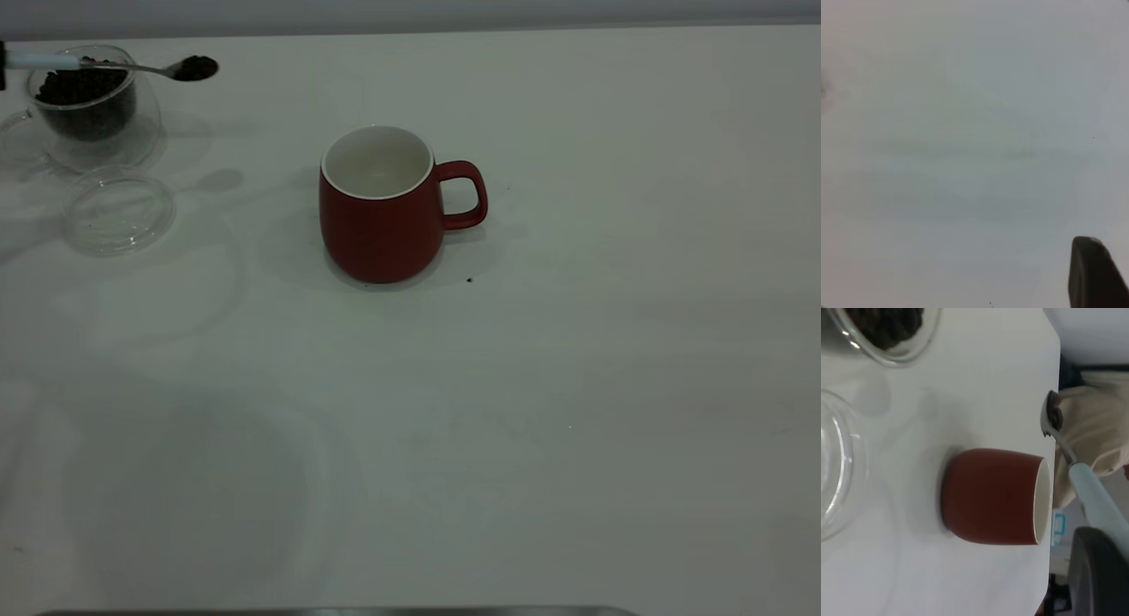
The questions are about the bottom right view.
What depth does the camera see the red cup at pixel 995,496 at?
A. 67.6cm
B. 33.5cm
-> B
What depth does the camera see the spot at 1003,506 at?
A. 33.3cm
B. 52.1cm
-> A
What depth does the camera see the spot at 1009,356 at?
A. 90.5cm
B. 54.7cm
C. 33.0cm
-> B
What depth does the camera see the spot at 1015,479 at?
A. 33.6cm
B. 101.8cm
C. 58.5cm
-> A
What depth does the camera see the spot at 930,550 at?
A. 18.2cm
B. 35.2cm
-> B
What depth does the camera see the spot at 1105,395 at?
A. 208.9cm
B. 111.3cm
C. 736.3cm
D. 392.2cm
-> B
